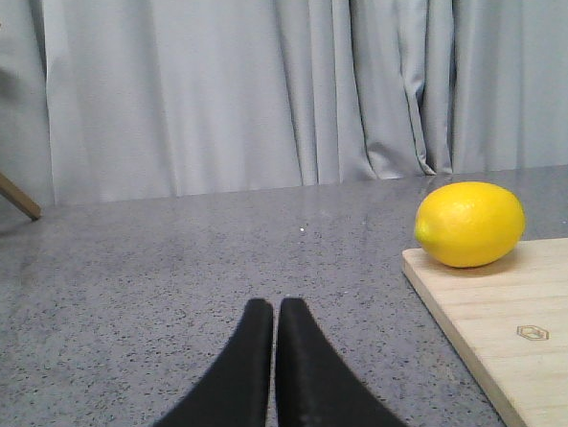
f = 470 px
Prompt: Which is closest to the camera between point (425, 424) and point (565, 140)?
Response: point (425, 424)

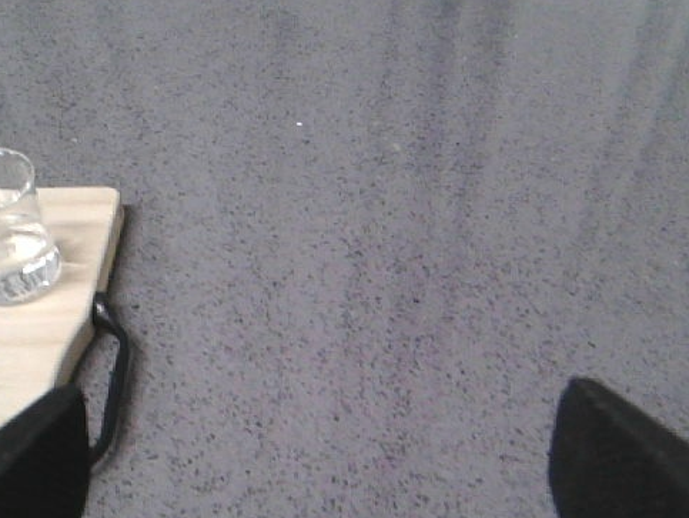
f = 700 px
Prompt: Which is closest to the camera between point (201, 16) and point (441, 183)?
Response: point (441, 183)

